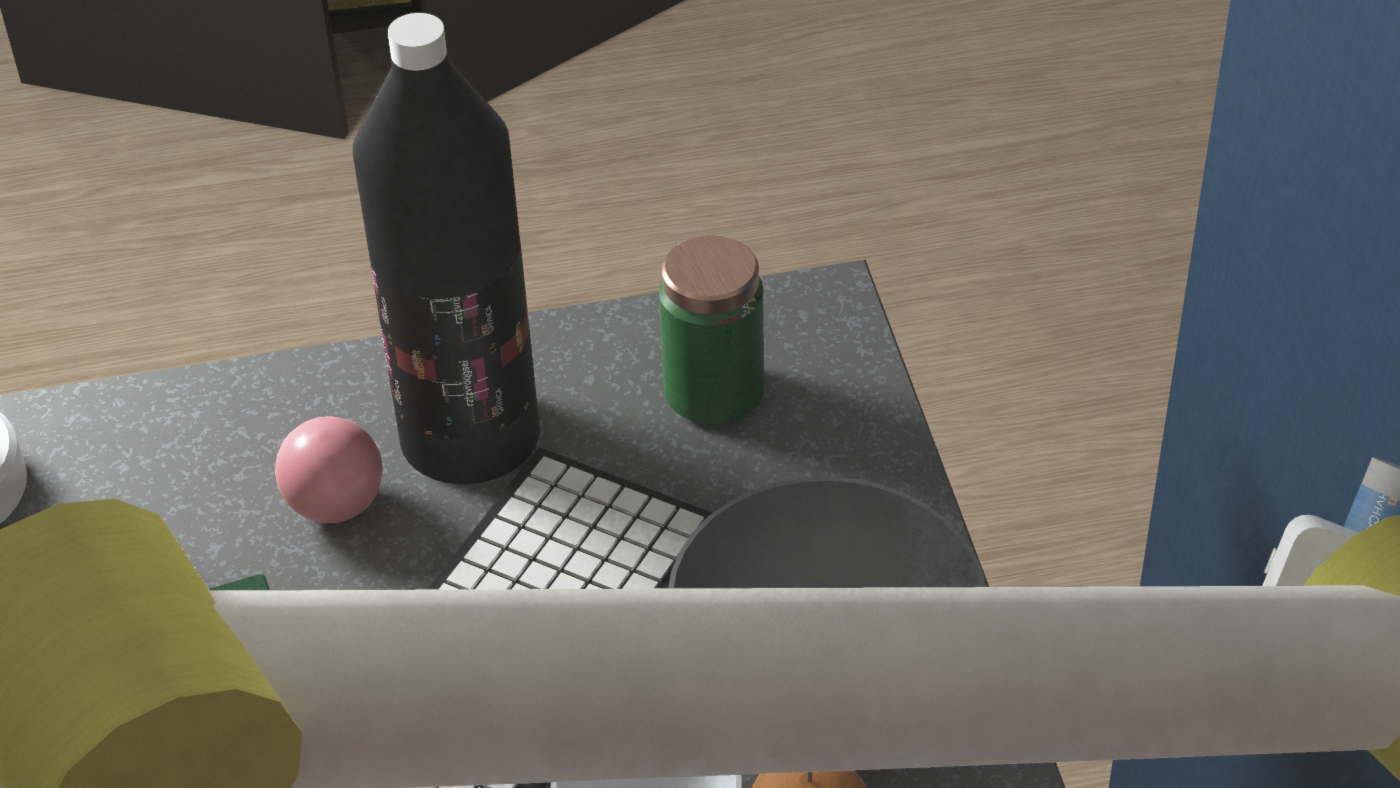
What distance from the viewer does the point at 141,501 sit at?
1492 millimetres

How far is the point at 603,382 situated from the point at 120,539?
2.533 ft

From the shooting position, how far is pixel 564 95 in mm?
3063

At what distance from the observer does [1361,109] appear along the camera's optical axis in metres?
1.380

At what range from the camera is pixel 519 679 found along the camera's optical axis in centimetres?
82.1

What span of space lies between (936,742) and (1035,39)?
232.3 cm

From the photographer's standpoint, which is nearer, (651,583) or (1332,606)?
(1332,606)

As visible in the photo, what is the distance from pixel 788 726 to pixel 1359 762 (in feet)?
2.591

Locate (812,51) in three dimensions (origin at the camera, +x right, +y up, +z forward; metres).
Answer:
(0.144, 0.438, 3.114)

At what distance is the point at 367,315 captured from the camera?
109.61 inches

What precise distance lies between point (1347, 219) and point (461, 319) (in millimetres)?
520

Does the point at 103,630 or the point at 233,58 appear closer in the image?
the point at 103,630

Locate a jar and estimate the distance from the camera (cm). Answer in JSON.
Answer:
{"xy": [712, 330], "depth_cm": 146.1}

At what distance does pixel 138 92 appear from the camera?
3.056 metres

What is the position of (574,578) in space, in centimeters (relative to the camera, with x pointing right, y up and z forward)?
(-7.3, -10.7, 141.7)

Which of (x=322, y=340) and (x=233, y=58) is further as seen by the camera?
(x=233, y=58)

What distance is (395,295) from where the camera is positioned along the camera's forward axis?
1.396 m

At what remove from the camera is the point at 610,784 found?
1326 mm
